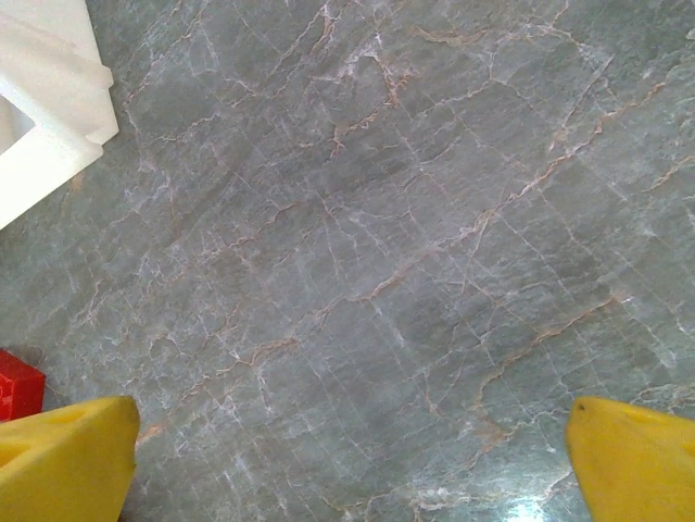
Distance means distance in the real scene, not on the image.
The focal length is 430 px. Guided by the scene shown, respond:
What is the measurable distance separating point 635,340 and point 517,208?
59mm

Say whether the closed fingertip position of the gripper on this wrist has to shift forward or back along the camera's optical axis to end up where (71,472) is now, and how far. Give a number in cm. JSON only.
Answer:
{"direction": "back", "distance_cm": 2.1}

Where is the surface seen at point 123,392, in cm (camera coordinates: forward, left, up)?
(25.6, 13.9, -8.2)

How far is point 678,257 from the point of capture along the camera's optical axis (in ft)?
0.445

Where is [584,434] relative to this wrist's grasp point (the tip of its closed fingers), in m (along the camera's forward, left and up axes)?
(-0.006, -0.048, -0.002)

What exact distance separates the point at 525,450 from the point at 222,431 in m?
0.149

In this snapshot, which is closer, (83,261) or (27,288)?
(83,261)

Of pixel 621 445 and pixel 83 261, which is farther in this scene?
pixel 83 261

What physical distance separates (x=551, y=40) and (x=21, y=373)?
0.365 m

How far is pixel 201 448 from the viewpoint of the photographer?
8.99 inches

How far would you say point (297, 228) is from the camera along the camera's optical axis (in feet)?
0.657

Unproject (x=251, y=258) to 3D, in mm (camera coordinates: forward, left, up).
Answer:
(212, 50, 0)

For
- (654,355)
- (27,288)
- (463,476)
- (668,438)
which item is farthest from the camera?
(27,288)

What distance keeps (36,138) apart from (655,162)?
0.909 feet

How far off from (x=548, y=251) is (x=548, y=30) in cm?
8.0

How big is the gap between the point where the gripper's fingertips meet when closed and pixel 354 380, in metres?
0.096

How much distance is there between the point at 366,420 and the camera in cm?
18.5

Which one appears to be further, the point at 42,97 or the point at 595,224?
the point at 42,97

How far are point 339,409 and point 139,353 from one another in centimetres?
13.4

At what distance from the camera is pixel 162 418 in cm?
24.2

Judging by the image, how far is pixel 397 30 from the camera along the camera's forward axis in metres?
0.177

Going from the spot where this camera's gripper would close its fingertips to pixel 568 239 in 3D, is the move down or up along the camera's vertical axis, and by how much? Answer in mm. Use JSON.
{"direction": "up", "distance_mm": 41}

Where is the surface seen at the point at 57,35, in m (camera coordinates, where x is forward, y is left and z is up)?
(0.237, 0.166, 0.125)

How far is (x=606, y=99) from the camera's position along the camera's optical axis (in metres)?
0.144

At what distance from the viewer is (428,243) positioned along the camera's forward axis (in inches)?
6.78

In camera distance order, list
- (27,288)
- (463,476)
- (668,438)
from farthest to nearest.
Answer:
(27,288), (463,476), (668,438)

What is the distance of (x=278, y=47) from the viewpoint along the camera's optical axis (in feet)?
0.671
